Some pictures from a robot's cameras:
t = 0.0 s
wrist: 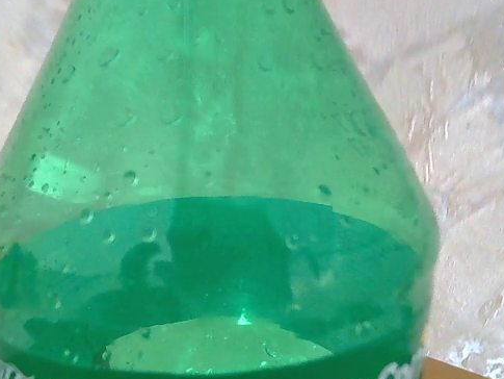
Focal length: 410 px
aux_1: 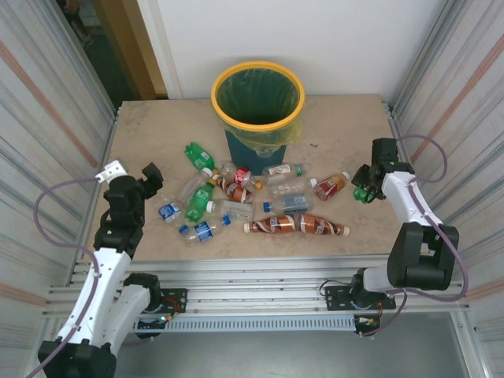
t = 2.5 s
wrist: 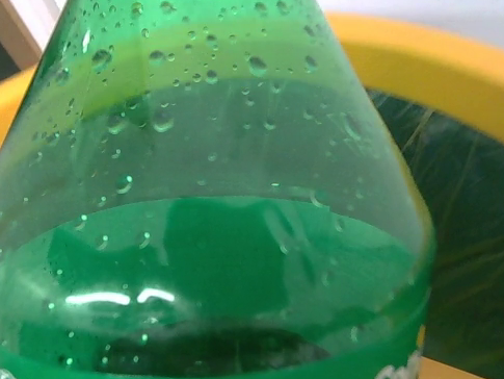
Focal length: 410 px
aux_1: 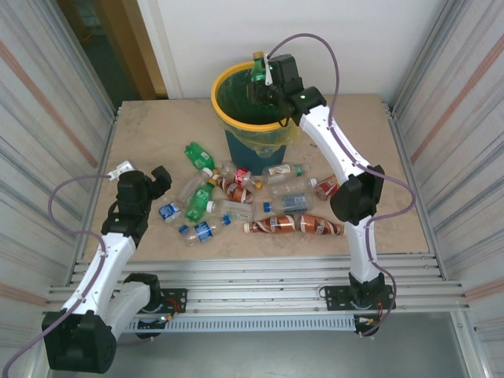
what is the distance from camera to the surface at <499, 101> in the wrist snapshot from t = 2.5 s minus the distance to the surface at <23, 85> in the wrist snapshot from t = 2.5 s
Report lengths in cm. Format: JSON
{"result_cm": -2.6}
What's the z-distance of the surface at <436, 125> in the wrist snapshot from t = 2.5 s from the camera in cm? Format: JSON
{"result_cm": 13.7}
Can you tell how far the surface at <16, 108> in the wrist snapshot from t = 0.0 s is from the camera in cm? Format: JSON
{"result_cm": 19.7}
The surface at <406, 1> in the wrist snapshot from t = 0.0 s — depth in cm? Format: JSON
{"result_cm": 18.9}
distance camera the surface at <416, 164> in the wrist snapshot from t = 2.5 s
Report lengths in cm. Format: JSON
{"result_cm": 15.0}
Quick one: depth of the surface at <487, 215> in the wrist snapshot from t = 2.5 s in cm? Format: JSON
{"result_cm": 13.9}
